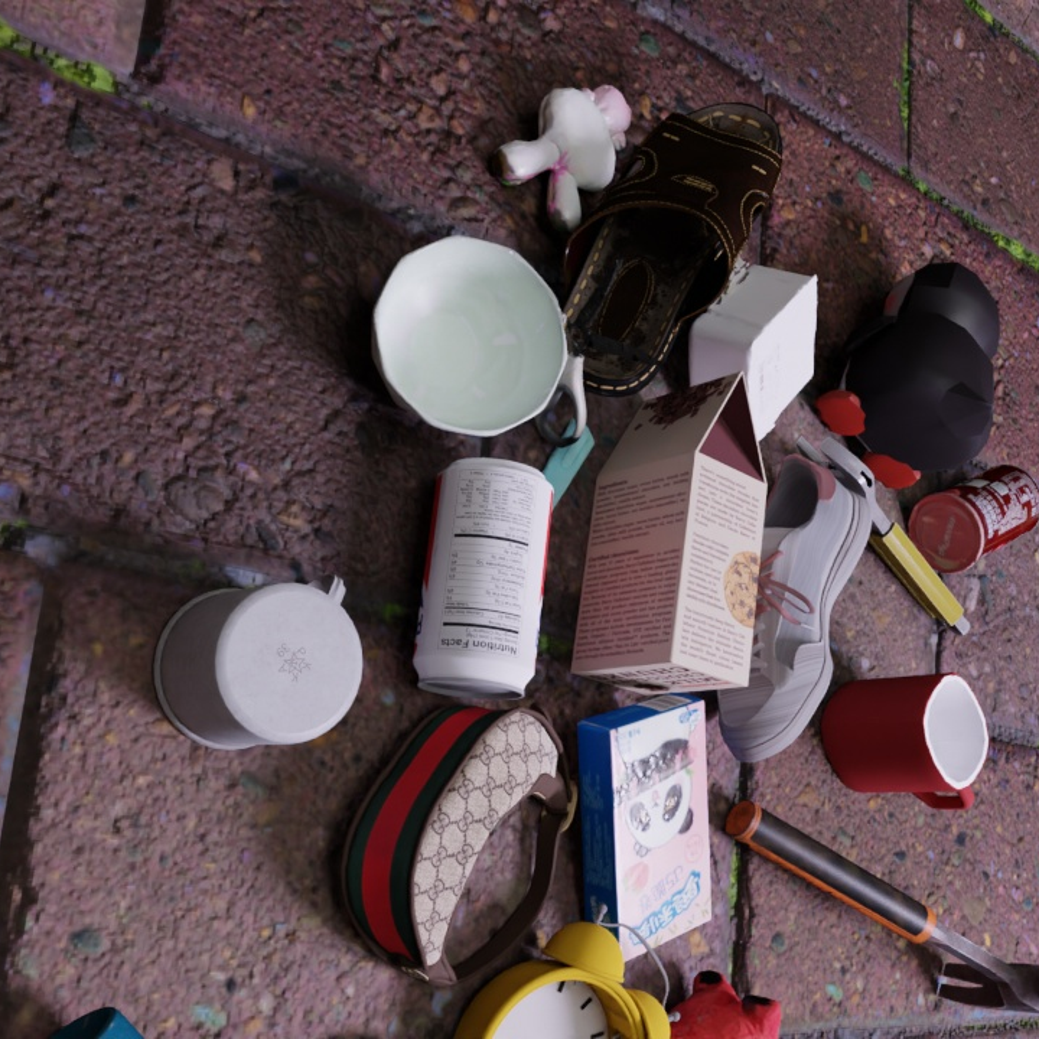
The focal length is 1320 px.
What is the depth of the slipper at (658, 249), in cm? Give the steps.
Opposite edges: (774, 119), (582, 377)
Physical size across the view ≈ 21.7 cm
Size in pixels = √((774 - 582)² + (377 - 119)²) = 322 px
Distance = focal length × physical size / size in pixels = 1320 × 21.7 / 322 = 89.0 cm
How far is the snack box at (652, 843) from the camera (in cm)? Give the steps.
Opposite edges: (631, 704), (642, 954)
Physical size across the view ≈ 16.0 cm
Size in pixels = √((642 - 631)² + (954 - 704)²) = 250 px
Distance = focal length × physical size / size in pixels = 1320 × 16.0 / 250 = 84.5 cm
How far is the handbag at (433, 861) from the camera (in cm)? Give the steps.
Opposite edges: (449, 706), (449, 985)
Physical size across the view ≈ 16.2 cm
Size in pixels = 985 - 706 = 279 px
Distance = focal length × physical size / size in pixels = 1320 × 16.2 / 279 = 76.6 cm
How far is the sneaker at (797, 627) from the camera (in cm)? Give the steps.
Opposite edges: (832, 470), (752, 763)
Physical size across the view ≈ 21.6 cm
Size in pixels = √((832 - 752)² + (763 - 470)²) = 304 px
Distance = focal length × physical size / size in pixels = 1320 × 21.6 / 304 = 93.8 cm
